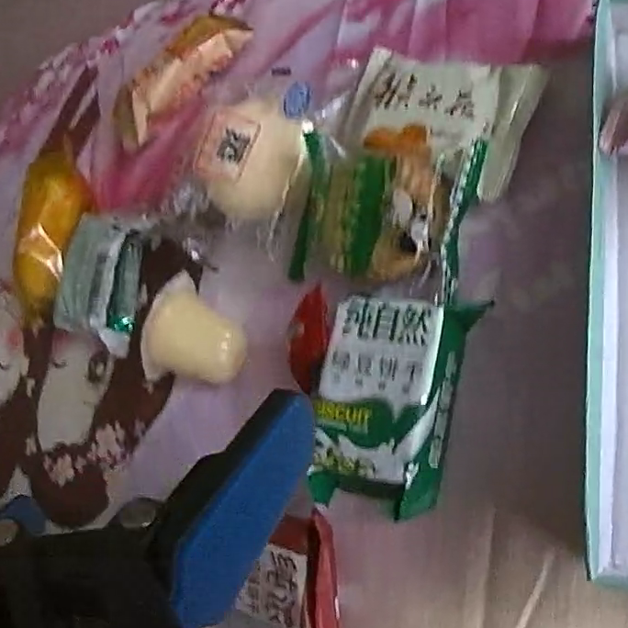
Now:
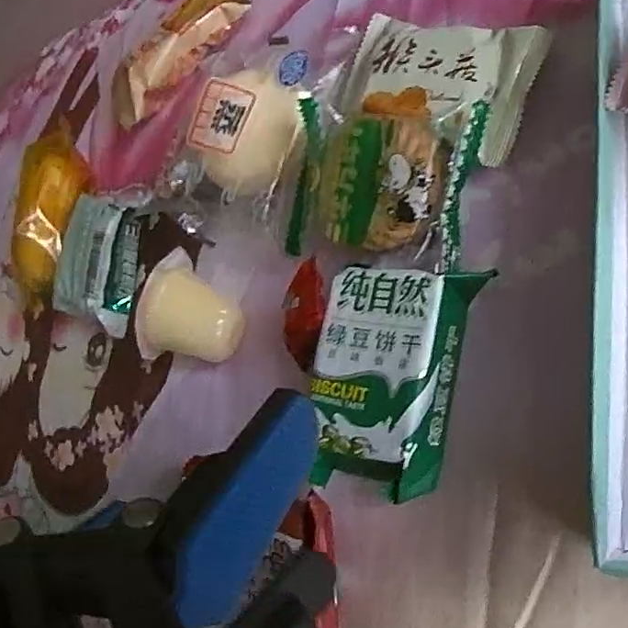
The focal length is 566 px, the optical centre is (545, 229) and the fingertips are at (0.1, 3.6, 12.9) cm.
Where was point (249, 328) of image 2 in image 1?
[252, 352]
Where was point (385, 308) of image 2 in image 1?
[388, 336]
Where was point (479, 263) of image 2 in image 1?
[477, 294]
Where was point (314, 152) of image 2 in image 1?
[318, 184]
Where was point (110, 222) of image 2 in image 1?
[113, 244]
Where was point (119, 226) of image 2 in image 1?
[122, 248]
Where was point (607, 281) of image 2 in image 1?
[599, 312]
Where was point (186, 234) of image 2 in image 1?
[190, 258]
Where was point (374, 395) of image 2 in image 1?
[377, 419]
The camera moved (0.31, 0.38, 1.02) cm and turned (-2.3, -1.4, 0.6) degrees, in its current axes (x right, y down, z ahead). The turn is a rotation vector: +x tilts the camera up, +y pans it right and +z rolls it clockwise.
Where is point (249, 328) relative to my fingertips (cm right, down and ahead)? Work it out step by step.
Match in image 1: (252, 352)
Lens distortion: too large to triangulate
Depth by eye ~ 20.5 cm
Right of the camera ~ -12.0 cm
Down from the camera ~ 4.0 cm
Offset = (right, down, depth) - fingertips = (-12.0, 4.0, 20.5) - (0.1, 3.6, 12.9) = (-12.1, 0.4, 7.6) cm
If I closed now, would that point be between the fingertips? no
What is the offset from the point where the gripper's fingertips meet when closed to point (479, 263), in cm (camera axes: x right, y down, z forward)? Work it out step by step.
Match in image 1: (477, 294)
Lens distortion: too large to triangulate
Depth by eye ~ 19.8 cm
Right of the camera = (x - centre x) * depth / focal length = (479 - 545) * 19.8 / 566 = -2.3 cm
Down from the camera = (y - centre y) * depth / focal length = (263 - 229) * 19.8 / 566 = 1.2 cm
Offset = (right, down, depth) - fingertips = (-2.3, 1.2, 19.8) - (0.1, 3.6, 12.9) = (-2.4, -2.4, 6.9) cm
If I closed now, would that point be between the fingertips? no
